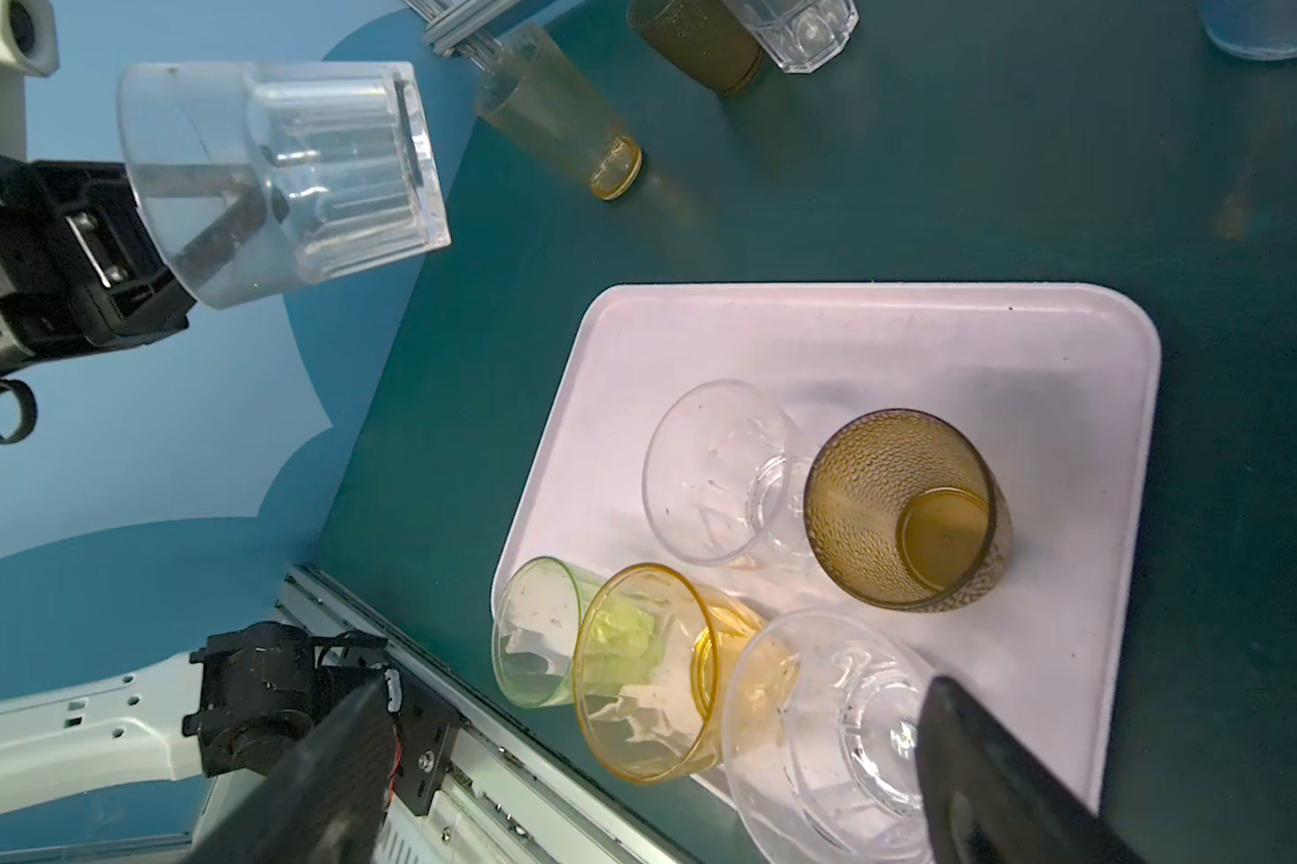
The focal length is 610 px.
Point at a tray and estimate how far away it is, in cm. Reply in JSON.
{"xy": [1029, 364], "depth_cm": 29.8}
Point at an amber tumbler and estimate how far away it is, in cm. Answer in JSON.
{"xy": [678, 14], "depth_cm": 45.1}
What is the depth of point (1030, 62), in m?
0.353
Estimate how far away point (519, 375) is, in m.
0.586
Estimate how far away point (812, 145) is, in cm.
44.2
